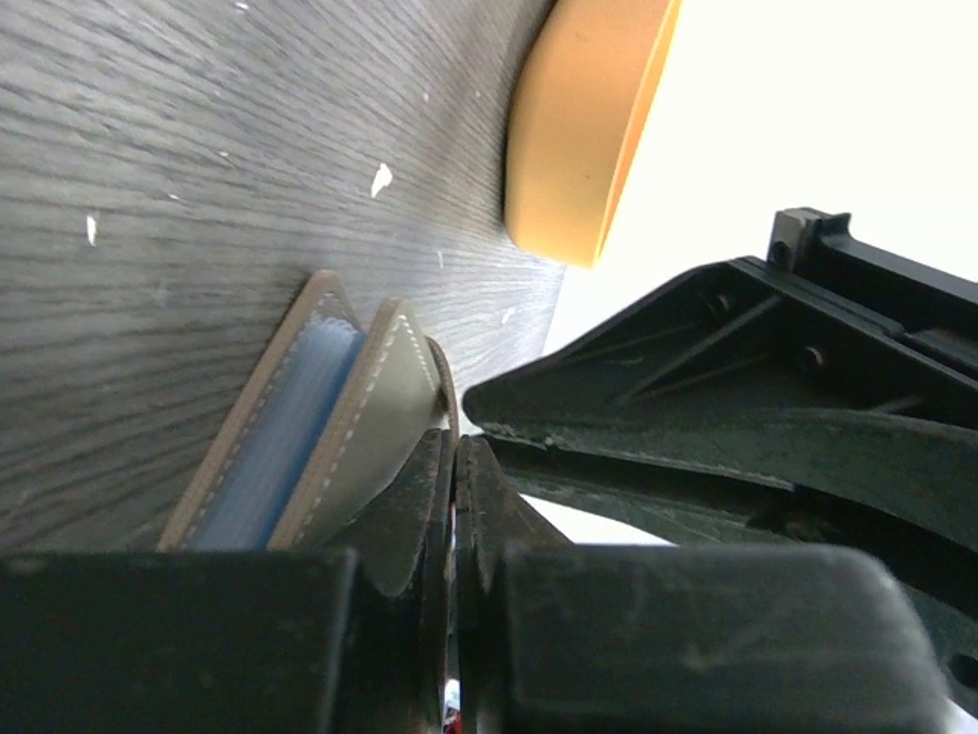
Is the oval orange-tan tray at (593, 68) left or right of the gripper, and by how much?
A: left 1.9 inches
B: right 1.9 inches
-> B
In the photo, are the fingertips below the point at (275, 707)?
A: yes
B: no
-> B
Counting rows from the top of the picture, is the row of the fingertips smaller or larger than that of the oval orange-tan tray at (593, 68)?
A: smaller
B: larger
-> B
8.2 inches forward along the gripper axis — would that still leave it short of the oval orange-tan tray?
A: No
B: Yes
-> A
